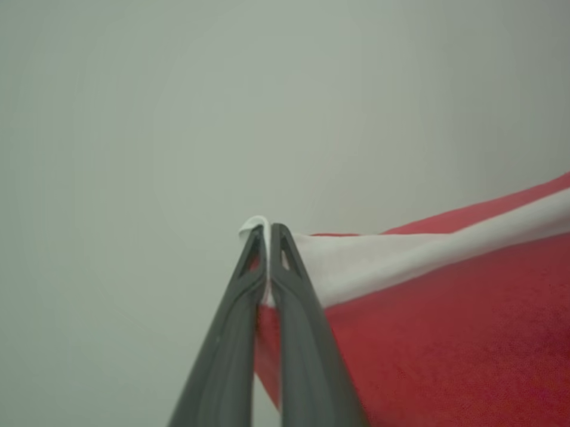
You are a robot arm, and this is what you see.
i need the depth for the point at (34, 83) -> About 393 mm
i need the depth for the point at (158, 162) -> About 451 mm
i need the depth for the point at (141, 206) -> About 436 mm
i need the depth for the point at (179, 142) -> About 465 mm
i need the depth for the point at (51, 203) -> About 390 mm
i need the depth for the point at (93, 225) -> About 407 mm
